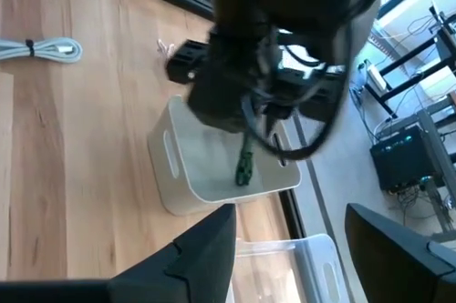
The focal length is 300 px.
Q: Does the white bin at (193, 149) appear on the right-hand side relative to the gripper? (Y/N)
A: N
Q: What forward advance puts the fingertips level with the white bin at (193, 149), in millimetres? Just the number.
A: 319
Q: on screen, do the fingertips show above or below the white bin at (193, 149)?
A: below
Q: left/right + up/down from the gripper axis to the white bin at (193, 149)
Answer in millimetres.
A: 119 to the left; 76 down
